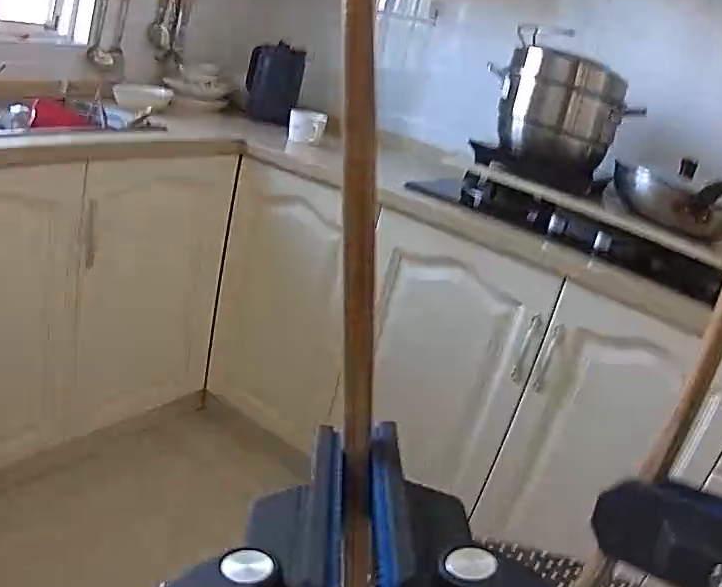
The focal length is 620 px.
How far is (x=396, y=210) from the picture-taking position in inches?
48.75

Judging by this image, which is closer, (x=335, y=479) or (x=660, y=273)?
(x=335, y=479)

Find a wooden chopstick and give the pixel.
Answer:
[355,261]

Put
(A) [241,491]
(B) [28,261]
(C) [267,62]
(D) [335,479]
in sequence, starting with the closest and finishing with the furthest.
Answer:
1. (D) [335,479]
2. (B) [28,261]
3. (A) [241,491]
4. (C) [267,62]

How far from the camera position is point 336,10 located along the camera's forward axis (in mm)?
1841

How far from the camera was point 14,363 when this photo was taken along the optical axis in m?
1.09

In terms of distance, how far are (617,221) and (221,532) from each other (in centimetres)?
106.0

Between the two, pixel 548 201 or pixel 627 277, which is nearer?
pixel 627 277

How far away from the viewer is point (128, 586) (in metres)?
1.05

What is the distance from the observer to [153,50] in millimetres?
1723

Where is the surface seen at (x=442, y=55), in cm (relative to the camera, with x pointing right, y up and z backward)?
(24.3, 70.2, -171.1)

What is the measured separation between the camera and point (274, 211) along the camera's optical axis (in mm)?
1406

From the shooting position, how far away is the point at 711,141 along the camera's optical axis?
133.5 centimetres

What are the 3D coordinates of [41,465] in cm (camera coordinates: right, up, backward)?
(-73.0, -39.7, -123.4)

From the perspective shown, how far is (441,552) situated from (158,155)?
4.114ft

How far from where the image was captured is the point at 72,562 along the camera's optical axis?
1.05 m

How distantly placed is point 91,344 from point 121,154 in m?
0.42

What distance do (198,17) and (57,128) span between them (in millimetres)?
890
